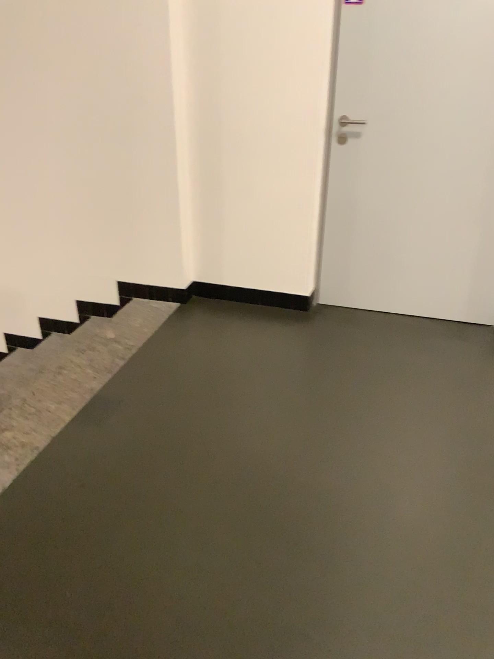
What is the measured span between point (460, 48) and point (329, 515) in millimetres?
2089

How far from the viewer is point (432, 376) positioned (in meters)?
2.55

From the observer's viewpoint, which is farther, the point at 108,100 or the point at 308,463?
the point at 108,100

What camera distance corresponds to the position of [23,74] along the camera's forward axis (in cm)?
288

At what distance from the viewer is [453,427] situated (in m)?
2.21

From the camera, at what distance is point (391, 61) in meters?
2.57

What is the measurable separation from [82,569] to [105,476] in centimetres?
38

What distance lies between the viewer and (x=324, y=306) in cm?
319

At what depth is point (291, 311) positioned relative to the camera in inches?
123

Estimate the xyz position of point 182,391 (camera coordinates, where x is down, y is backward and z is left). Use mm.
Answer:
(304, -2422, 279)

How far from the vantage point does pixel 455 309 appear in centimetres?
300

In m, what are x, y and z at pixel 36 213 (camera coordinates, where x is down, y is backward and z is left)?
(-0.64, -3.24, 1.24)

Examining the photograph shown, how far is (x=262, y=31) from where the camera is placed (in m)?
2.56

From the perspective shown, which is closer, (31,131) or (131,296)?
(31,131)

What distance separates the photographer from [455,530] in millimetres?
1746

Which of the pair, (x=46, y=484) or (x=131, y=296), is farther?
(x=131, y=296)

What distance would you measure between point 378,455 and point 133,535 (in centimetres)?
93

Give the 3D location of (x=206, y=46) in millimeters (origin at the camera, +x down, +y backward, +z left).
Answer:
(-1343, -2672, 195)

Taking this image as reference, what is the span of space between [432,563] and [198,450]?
89cm

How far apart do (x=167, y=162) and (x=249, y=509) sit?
1.85m

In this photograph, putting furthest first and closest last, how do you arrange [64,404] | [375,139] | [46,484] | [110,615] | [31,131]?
[31,131] > [375,139] > [64,404] > [46,484] > [110,615]

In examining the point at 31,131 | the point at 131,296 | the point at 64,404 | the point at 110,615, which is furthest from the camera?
the point at 131,296

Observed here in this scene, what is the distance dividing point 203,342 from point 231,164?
950 millimetres
